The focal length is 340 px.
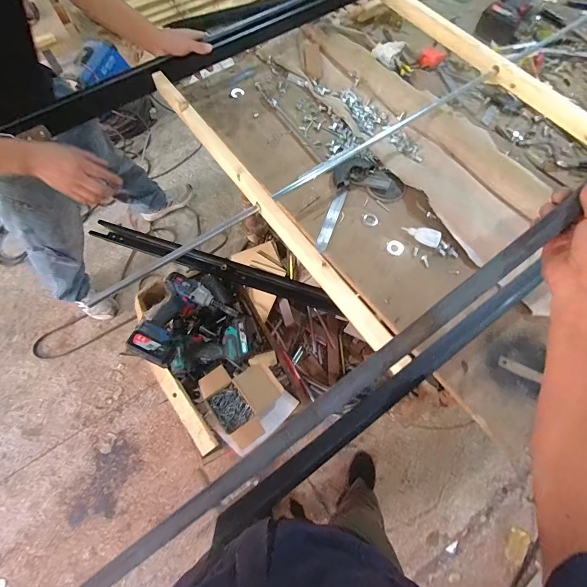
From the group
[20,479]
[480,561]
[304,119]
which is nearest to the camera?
[304,119]

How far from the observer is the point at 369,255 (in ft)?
2.628

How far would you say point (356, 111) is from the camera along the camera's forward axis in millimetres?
968

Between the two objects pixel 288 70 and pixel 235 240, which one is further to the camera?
pixel 235 240

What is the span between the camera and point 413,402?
129.5cm

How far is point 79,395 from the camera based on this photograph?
1.526m

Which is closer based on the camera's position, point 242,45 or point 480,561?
point 242,45

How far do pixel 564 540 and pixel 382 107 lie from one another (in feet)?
3.212

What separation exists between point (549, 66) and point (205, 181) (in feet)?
5.392

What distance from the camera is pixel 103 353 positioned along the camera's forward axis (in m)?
1.599

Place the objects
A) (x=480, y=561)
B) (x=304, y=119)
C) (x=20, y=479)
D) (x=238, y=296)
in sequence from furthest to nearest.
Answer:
(x=20, y=479)
(x=480, y=561)
(x=238, y=296)
(x=304, y=119)

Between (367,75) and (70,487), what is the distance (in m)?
1.823

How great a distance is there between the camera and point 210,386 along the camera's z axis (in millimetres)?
909

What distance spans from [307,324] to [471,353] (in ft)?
3.079

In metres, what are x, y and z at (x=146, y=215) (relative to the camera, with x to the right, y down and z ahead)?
(-0.780, -0.411, 1.823)

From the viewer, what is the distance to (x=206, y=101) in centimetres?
100.2

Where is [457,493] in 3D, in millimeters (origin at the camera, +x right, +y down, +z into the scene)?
(652, 796, 1374)

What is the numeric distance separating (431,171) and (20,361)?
6.126 feet

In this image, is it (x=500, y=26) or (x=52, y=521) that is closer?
(x=500, y=26)

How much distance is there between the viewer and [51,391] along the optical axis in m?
1.527

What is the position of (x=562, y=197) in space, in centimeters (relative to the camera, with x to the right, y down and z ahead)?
(29.6, -10.6, 37.9)

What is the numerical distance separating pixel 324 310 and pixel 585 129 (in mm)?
1054

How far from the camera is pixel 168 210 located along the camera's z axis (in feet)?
6.032
